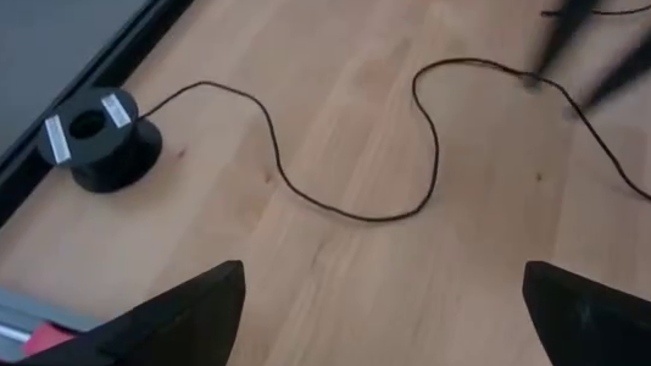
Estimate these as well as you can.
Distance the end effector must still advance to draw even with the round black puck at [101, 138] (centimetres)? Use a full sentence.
The along-axis distance from the fingertips to the round black puck at [101, 138] works out to 16 cm.
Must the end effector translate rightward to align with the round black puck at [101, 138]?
No
